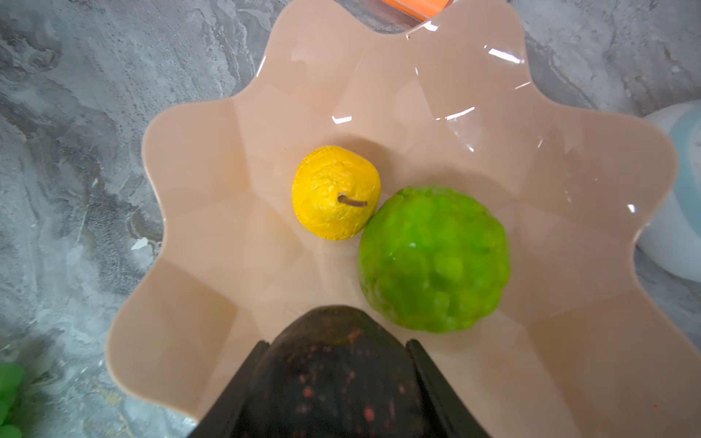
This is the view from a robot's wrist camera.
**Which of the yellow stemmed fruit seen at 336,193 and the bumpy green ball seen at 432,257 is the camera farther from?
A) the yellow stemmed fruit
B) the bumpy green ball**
A) the yellow stemmed fruit

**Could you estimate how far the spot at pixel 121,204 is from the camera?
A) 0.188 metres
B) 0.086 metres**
A) 0.188 metres

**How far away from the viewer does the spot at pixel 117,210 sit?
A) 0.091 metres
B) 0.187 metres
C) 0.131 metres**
B) 0.187 metres

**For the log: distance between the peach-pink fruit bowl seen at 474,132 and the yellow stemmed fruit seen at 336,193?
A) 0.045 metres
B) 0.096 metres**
B) 0.096 metres

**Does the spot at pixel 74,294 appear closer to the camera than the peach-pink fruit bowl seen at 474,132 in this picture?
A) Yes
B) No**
B) No

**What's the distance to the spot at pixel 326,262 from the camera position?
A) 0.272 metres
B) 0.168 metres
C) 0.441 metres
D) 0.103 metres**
B) 0.168 metres

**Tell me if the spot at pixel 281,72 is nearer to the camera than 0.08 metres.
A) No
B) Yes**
A) No

